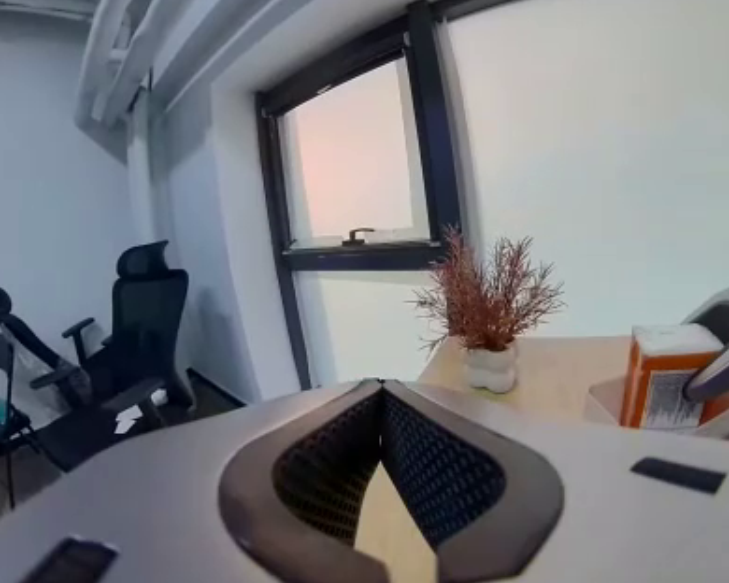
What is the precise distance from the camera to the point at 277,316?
1495mm

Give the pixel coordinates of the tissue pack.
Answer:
[662,376]

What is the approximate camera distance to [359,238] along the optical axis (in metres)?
1.20

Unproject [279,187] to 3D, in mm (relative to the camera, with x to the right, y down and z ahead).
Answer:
(-435, -514, 1333)

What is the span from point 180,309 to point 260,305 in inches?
15.29

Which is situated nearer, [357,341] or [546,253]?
[546,253]

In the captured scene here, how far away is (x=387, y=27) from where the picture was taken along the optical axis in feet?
2.50

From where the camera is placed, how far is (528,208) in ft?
2.65

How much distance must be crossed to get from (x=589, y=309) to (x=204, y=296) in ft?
6.06

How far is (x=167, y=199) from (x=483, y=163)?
190.3cm

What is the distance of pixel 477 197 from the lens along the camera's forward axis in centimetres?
88.9

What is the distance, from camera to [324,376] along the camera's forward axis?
167.8cm

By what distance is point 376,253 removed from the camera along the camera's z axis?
1.10m

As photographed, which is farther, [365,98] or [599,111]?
[365,98]

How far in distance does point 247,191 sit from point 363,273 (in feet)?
2.27

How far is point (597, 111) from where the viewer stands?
577mm

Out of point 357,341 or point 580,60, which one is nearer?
point 580,60

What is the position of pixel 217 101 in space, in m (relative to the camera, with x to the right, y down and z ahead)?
(-0.700, -0.854, 1.051)
